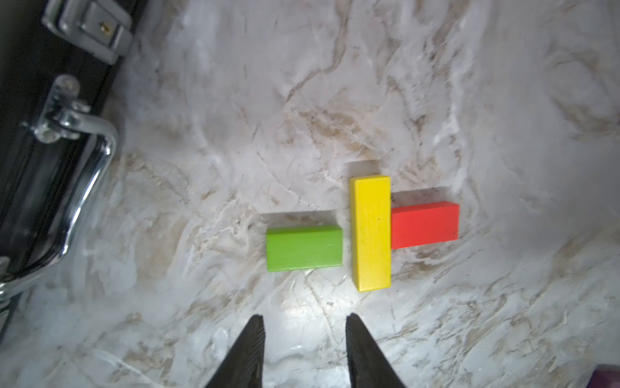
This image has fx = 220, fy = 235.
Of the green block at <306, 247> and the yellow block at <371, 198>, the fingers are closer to the green block.
